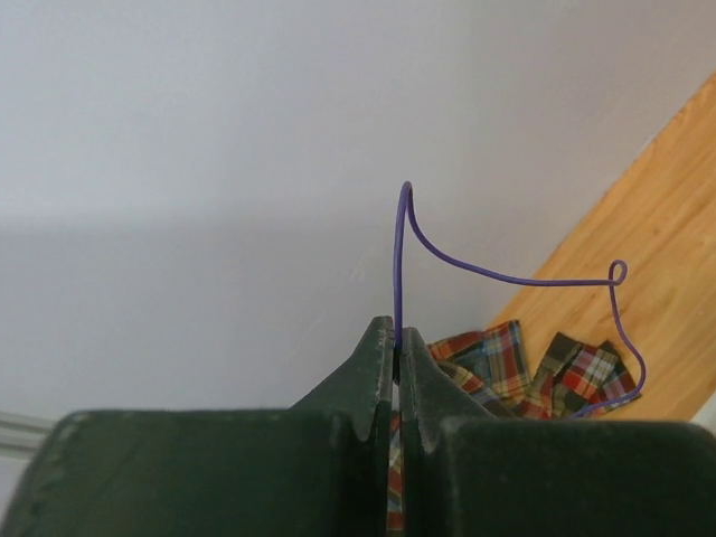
Question: Is the spot at pixel <622, 30> less than 30 cm out from the lens?
Answer: No.

Question: depth check: the spot at pixel <529, 336> beyond the spot at pixel <201, 57>?
Answer: Yes.

Question: What is the distance between the camera and the spot at pixel <177, 359>? Measure in cm.
Answer: Maybe 56.5 cm.

Question: I want to know how far the spot at pixel <622, 276> is from the camera. Measure in cm.
Answer: The depth is 54.2 cm.

Question: Distance of the spot at pixel <327, 114> from the lens? Measure in cm.
Answer: Roughly 46.5 cm.

Question: How far does the spot at pixel <327, 114> sit from the spot at pixel <201, 57>? Measure in cm.
Answer: My estimate is 11.6 cm.

Question: The spot at pixel <142, 26> — depth? Measure in cm.
Answer: Roughly 39.1 cm from the viewpoint.

